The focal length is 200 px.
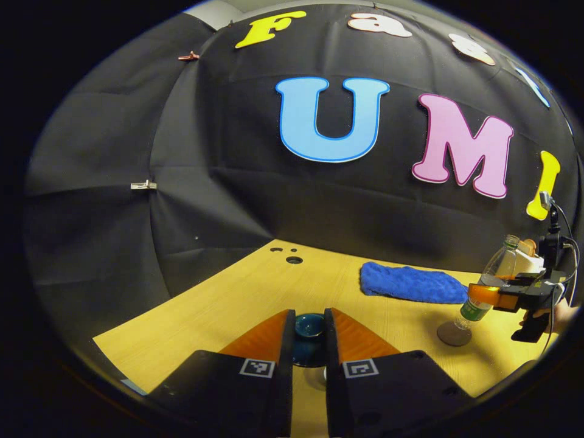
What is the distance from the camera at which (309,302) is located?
0.40m

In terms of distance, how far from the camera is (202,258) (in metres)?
0.72

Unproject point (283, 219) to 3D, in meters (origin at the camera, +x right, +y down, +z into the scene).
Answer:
(-0.032, 0.001, 0.684)

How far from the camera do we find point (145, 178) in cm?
52.0

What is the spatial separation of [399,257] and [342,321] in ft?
1.87

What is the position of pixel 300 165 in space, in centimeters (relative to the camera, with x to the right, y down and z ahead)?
(2.5, -18.4, 56.7)

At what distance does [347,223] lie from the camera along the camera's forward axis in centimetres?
59.9

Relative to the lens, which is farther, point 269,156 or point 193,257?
point 193,257

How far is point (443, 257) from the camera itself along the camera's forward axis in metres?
0.50

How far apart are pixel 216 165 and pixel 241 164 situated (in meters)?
0.11

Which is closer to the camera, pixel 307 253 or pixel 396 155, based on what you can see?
pixel 396 155

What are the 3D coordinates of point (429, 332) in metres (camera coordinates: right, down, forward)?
(0.280, 0.270, 0.257)

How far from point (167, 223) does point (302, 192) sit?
1.672 ft

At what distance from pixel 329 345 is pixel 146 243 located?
0.73 m

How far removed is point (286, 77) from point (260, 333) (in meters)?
0.68

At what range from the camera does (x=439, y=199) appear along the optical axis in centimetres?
45.0

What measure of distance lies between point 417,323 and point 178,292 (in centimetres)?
82.7

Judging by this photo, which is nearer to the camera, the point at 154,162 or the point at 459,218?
the point at 459,218

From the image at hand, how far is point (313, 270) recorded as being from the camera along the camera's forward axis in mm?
547

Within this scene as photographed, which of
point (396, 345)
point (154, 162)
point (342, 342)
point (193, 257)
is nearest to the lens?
point (342, 342)

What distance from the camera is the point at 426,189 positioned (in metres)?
0.46

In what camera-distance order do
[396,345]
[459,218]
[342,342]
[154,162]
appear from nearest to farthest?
[342,342], [396,345], [459,218], [154,162]

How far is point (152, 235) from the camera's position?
57.5cm
